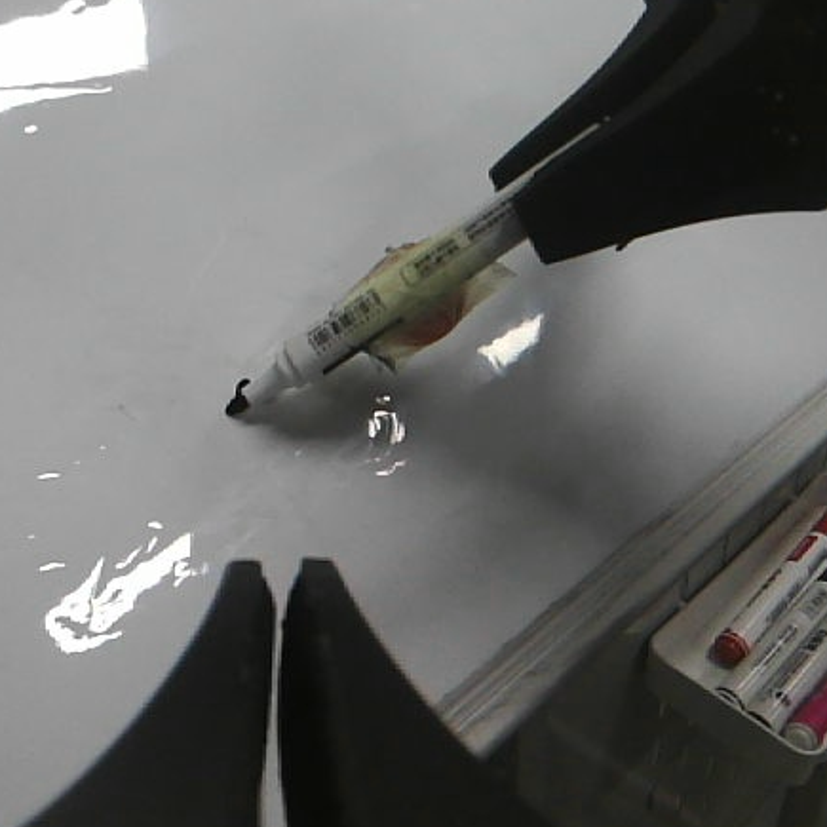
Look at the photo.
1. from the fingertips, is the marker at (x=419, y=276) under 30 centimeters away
yes
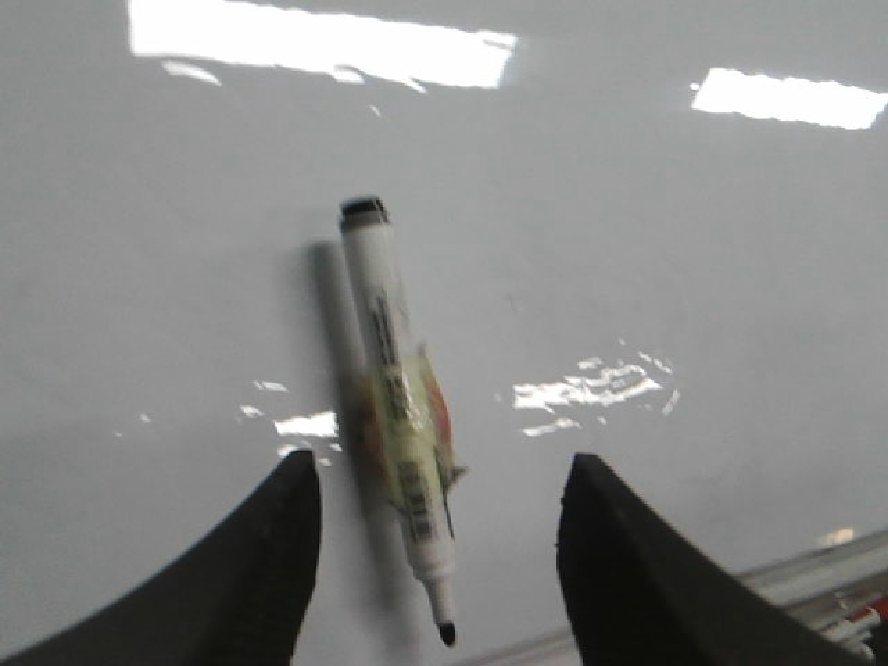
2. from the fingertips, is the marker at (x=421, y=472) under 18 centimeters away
yes
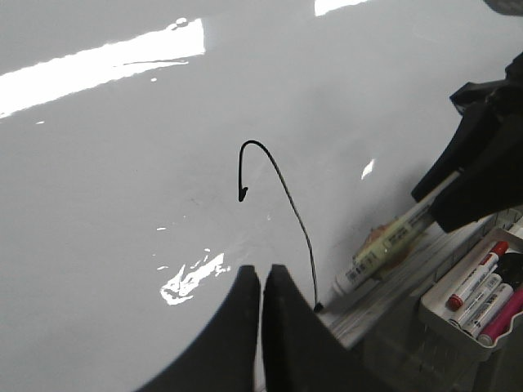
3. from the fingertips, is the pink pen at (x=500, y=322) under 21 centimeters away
no
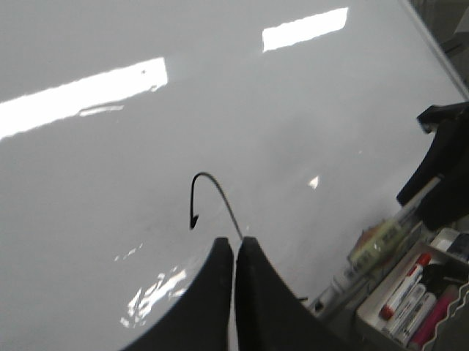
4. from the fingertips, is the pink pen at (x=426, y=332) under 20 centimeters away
no
